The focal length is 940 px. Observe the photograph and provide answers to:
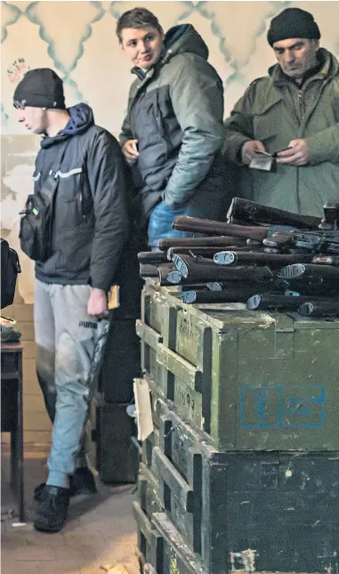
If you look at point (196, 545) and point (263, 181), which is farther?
point (263, 181)

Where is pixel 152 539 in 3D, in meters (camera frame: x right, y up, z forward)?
(-0.05, -0.81, 3.04)

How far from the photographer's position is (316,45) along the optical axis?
12.9ft

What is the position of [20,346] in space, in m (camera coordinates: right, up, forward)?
(-0.62, -0.25, 3.96)

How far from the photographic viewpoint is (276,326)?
2.32 m

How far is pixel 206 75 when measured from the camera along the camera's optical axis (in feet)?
12.6

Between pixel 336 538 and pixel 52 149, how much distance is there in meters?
2.33

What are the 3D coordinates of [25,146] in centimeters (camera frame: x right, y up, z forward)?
(-74, 73, 487)

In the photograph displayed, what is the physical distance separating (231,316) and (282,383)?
0.70 feet

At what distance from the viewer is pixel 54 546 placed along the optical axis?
368cm

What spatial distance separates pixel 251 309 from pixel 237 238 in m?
0.41

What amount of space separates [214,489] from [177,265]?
0.61 metres

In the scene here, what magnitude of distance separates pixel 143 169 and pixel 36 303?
0.78 meters

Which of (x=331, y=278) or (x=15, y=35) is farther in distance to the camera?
(x=15, y=35)

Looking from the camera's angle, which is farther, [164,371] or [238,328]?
[164,371]

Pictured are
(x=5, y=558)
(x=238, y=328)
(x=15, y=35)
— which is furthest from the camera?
(x=15, y=35)

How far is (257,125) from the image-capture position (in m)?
4.08

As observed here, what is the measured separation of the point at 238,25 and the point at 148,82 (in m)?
1.06

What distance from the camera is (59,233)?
408 cm

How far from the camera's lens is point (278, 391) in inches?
92.3

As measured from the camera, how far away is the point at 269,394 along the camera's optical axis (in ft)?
7.68

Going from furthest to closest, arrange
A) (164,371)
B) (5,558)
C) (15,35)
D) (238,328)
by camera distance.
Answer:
(15,35) > (5,558) > (164,371) > (238,328)

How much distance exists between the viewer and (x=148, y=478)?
3252 millimetres
